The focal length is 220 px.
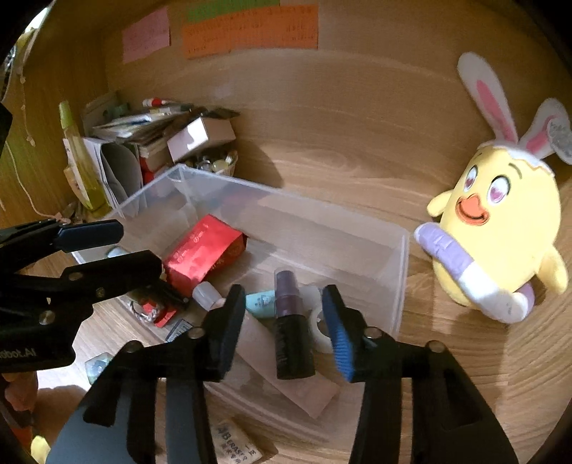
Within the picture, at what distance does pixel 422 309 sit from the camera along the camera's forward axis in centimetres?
18.7

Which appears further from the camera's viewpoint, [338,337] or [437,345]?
[338,337]

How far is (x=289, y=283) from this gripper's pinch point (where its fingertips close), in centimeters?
4.2

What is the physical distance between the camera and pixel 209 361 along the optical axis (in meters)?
0.065

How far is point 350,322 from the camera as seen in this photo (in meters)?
0.084

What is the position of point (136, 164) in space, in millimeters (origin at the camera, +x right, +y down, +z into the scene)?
(-211, -105, 258)

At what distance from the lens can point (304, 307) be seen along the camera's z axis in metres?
0.163

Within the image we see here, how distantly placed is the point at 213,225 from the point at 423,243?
0.217m

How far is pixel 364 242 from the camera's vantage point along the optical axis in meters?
0.187

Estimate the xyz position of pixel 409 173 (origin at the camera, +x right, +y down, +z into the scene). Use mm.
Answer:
(169, -84, 249)

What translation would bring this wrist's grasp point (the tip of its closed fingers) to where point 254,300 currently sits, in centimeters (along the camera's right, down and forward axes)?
(-2.4, 1.7, 5.2)

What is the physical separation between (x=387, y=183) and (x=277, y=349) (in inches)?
9.85

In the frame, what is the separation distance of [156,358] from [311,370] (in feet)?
0.328

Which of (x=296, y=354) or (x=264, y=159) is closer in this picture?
(x=296, y=354)

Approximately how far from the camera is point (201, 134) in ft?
0.798

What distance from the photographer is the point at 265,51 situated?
207 millimetres

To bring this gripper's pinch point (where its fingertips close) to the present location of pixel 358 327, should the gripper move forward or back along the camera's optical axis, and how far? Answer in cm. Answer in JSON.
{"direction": "back", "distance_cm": 4.8}

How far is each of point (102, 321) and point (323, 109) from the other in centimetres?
35.9

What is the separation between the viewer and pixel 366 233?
0.591ft

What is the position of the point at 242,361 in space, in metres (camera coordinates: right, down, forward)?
(-0.031, 0.100, 0.155)

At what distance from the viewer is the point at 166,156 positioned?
11.06 inches

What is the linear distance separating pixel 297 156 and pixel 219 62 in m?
0.185

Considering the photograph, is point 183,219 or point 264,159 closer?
point 183,219

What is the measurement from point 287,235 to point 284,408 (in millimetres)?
162

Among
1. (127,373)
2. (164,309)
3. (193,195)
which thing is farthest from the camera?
(193,195)

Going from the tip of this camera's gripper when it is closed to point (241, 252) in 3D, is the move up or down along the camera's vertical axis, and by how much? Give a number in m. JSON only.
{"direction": "up", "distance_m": 0.021}

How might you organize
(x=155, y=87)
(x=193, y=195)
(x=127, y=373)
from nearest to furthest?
1. (x=127, y=373)
2. (x=193, y=195)
3. (x=155, y=87)
